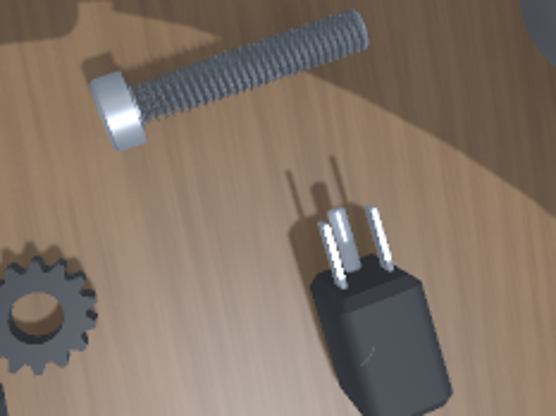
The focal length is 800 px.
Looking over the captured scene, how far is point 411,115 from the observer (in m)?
0.226

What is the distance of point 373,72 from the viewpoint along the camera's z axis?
0.729 ft

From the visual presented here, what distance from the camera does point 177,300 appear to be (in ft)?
0.721

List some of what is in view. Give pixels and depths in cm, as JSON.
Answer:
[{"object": "bolt", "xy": [223, 75], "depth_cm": 20.1}, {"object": "gear", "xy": [36, 345], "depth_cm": 20.6}, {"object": "charger", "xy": [378, 328], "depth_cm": 19.3}]

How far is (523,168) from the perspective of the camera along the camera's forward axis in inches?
9.22

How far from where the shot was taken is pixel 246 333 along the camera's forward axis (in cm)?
22.4
